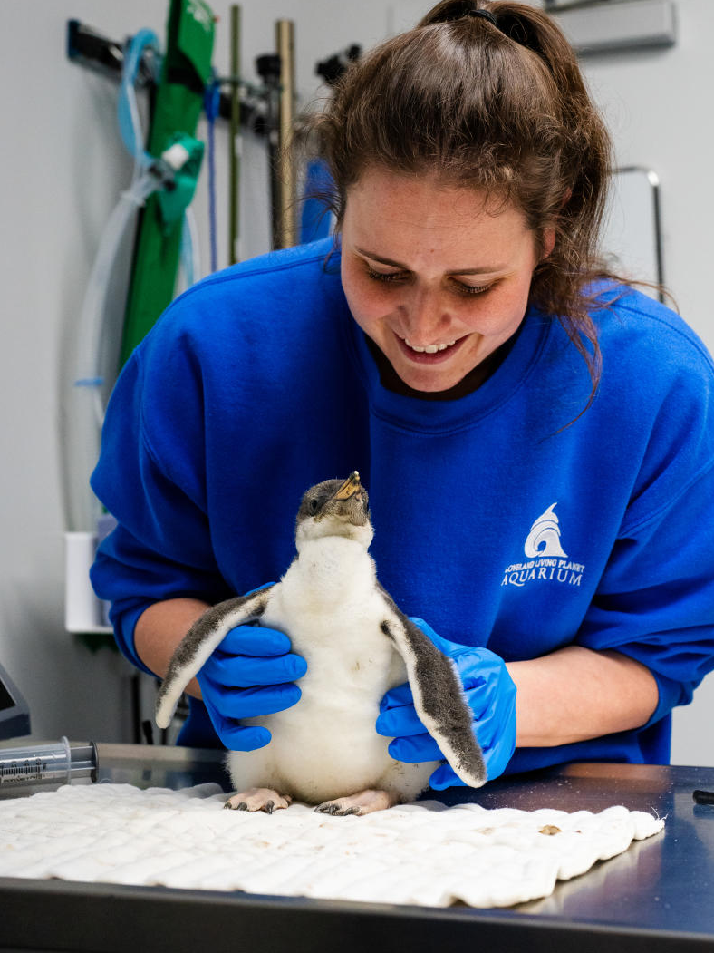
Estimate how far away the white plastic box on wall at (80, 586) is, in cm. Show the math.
Opposite edges: (87, 532), (89, 634)
Physical span ~ 19.4 cm
Apparent span = sqrt((89 - 87)**2 + (634 - 532)**2) = 102 px
Focal length ~ 1140 px
Depth = focal length * physical span / apparent span = 1140 * 19.4 / 102 = 216.8 cm
